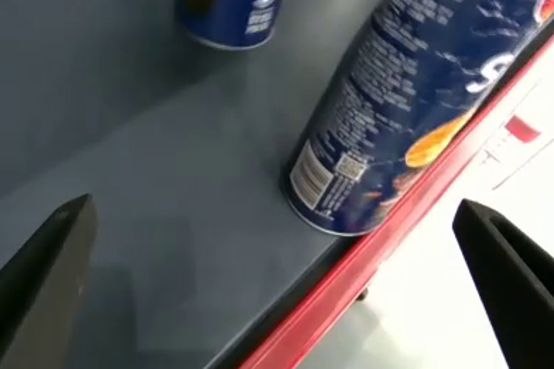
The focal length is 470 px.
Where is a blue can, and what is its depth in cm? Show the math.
Location: (226, 0)
Edge pixels: (175, 10), (277, 10)
Apparent span = 277 - 175 = 102 px
Actual span ≈ 6.3 cm
Depth = focal length * actual span / apparent span = 470 * 6.3 / 102 = 29.0 cm
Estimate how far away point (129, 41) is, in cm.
30.2
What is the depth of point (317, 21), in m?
0.342
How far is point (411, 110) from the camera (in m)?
0.177
